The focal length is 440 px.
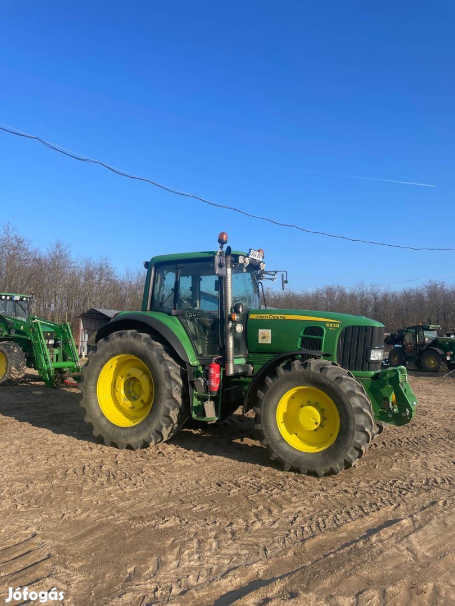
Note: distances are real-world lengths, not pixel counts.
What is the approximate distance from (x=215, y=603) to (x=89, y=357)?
3.83 meters

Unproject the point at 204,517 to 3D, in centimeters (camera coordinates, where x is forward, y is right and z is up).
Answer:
(350, -18, -171)

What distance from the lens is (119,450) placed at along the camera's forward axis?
5.17 meters

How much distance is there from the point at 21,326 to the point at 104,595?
8608 mm

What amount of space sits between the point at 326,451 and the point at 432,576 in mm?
1673

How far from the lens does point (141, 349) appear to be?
5.24 m

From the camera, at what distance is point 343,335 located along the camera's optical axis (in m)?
5.06

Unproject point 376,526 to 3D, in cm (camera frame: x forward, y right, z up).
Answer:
(337, 114, -172)

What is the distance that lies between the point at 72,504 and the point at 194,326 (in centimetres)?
244

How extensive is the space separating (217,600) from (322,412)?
94.0 inches

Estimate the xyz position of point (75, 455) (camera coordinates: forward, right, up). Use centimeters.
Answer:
(497, -173, -173)

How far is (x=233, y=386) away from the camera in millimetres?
5242

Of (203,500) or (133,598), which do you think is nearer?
(133,598)

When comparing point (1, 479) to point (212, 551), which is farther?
point (1, 479)

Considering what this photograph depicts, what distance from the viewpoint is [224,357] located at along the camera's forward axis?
16.9 ft

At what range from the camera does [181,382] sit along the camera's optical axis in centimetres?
507

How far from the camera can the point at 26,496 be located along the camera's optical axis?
3.82m

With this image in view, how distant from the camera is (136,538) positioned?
10.3 feet

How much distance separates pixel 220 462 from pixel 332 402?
143 cm

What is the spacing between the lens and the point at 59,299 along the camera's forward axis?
96.3 ft

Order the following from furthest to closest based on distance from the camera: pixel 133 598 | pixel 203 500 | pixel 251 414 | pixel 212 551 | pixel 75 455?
1. pixel 251 414
2. pixel 75 455
3. pixel 203 500
4. pixel 212 551
5. pixel 133 598

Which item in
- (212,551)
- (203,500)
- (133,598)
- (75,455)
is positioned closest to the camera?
(133,598)

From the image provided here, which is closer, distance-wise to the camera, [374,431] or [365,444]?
[365,444]
